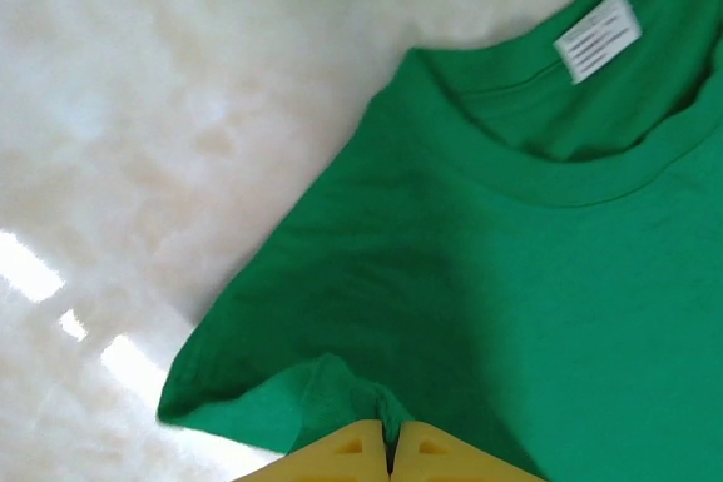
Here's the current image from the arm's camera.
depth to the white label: 8 in.
